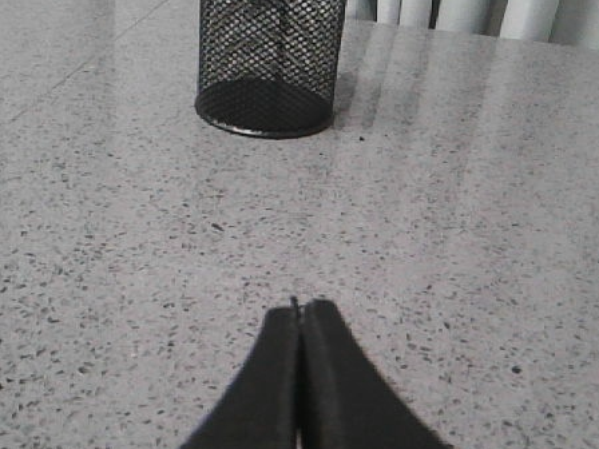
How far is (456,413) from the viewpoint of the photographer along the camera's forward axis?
0.203 metres

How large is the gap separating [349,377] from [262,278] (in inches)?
6.35

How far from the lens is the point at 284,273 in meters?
0.253

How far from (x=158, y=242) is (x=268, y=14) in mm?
130

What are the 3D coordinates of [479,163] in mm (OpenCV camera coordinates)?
(96, -33, 349)

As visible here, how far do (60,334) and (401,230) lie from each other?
14.5cm

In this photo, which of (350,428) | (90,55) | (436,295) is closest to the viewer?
(350,428)

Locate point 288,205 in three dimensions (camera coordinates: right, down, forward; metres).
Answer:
(-0.005, -0.009, 0.294)

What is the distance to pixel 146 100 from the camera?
0.376 metres

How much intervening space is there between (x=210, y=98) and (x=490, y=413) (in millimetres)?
224

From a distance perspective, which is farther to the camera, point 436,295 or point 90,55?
point 90,55

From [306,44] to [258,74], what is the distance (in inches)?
1.16

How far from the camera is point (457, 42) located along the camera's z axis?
0.542 m

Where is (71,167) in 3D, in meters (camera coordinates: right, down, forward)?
(-0.106, -0.026, 0.304)

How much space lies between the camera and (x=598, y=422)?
206 millimetres

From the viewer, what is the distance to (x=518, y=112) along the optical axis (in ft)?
1.379

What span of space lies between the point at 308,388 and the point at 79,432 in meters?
0.118

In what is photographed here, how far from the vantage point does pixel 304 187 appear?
1.017 ft

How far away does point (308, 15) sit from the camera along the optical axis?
321 millimetres

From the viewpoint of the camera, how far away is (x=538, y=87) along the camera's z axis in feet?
1.523

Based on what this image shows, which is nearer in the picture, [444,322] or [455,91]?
[444,322]

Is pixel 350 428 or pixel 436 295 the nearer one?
pixel 350 428

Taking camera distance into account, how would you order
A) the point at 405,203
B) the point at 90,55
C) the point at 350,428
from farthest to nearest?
the point at 90,55 → the point at 405,203 → the point at 350,428
